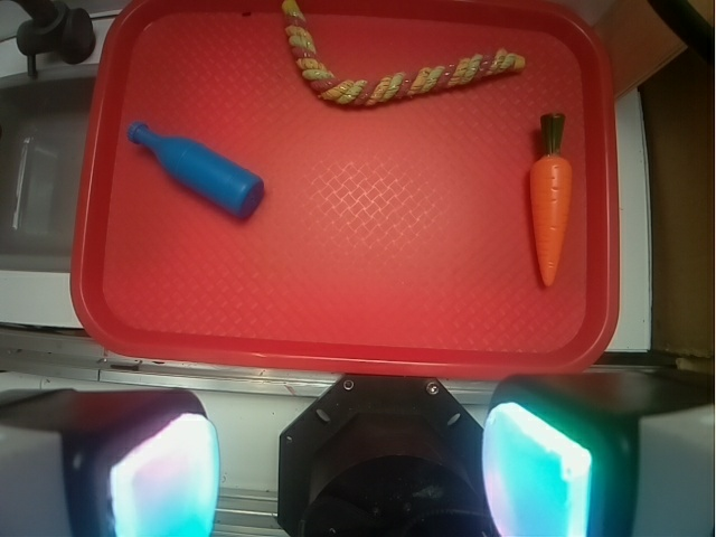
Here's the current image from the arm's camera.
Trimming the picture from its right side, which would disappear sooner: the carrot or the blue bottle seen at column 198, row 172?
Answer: the carrot
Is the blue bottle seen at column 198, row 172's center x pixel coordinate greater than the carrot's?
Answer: no
